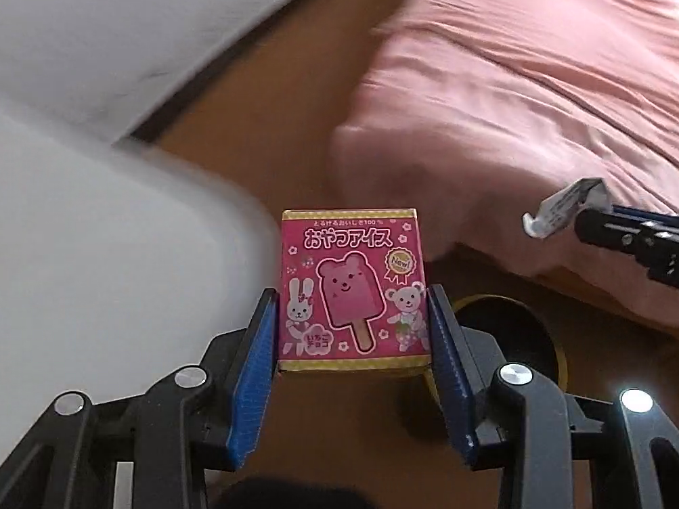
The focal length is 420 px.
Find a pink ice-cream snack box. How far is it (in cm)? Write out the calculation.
Pixel: (352, 292)
Edges: (280, 290), (425, 288)
Size in pixels = √((425 − 280)² + (290 − 288)²) = 145 px
Real size ≈ 4.1 cm
Depth = focal length × real size ÷ size in pixels = 420 × 4.1 ÷ 145 = 11.9 cm
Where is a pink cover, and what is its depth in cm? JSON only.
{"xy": [521, 74], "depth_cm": 80.8}
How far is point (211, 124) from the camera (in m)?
1.139
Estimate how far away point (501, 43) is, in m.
0.853
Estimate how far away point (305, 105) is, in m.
1.257
